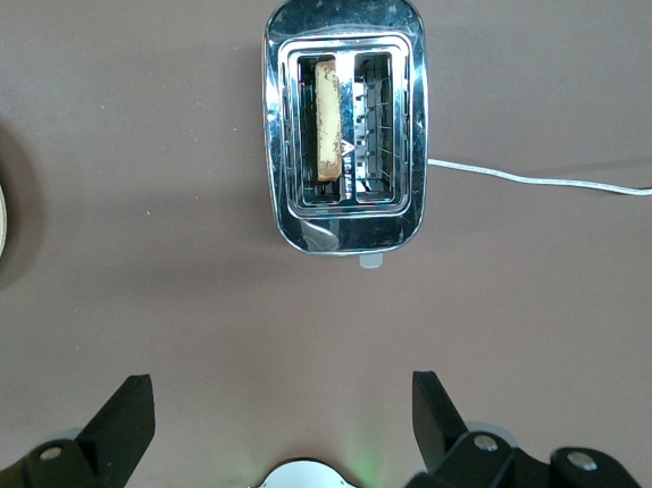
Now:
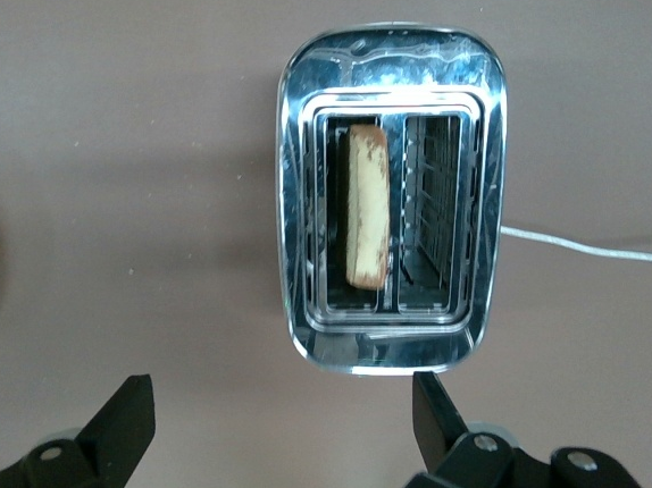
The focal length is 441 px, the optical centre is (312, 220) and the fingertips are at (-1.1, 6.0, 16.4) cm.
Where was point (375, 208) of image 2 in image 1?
[330, 111]
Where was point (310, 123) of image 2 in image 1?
[286, 63]
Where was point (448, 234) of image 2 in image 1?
[391, 148]
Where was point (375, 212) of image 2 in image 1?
[330, 115]
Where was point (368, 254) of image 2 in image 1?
[327, 145]
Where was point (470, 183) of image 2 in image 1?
[403, 103]
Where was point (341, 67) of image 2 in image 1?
[306, 20]
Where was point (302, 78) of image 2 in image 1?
[279, 29]
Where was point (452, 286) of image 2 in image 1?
[395, 182]
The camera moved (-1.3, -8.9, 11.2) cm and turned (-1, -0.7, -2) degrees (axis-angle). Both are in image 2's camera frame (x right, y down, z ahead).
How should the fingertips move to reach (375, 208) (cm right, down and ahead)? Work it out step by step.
Same point in image 1: (330, 111)
Lens distortion: small
Corrected for the turn = (330, 111) rotated by (1, 0.7, 2) degrees = (339, 104)
Shift in y = 104 − 208 = -104 px
Pixels from centre = 104 − 220 = -116 px
Depth = (focal length × move down − pixels from centre × move ahead) / shift = (441 × (-8.9) − (-116) × 11.2) / (-104) = (-3924.9 − (-1299.2)) / (-104) = -2625.7 / (-104) = 25.2 cm
Right of the camera = (x − centre x) × depth / focal length = (375 − 312) × 25.2 / 441 = 3.6 cm
Down from the camera = (y − centre y) × depth / focal length = (208 − 220) × 25.2 / 441 = -0.7 cm
Offset = (right, down, depth) − fingertips = (3.6, -0.7, 25.2) − (-1.1, 6.0, 16.4) = (4.7, -6.7, 8.8) cm
Is that point where the fingertips would close? no
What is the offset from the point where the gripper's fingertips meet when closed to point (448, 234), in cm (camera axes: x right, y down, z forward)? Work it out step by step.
Same point in image 1: (391, 148)
Lens distortion: small
Corrected for the turn = (391, 148) rotated by (1, 0.7, 2) degrees = (399, 143)
Shift in y = 143 − 234 = -91 px
Pixels from centre = 143 − 220 = -77 px
Depth = (focal length × move down − pixels from centre × move ahead) / shift = (441 × (-8.9) − (-77) × 11.2) / (-91) = (-3924.9 − (-862.4)) / (-91) = -3062.5 / (-91) = 33.7 cm
Right of the camera = (x − centre x) × depth / focal length = (448 − 312) × 33.7 / 441 = 10.4 cm
Down from the camera = (y − centre y) × depth / focal length = (234 − 220) × 33.7 / 441 = 1.1 cm
Offset = (right, down, depth) − fingertips = (10.4, 1.1, 33.7) − (-1.1, 6.0, 16.4) = (11.5, -4.9, 17.3) cm
Is that point where the fingertips would close? no
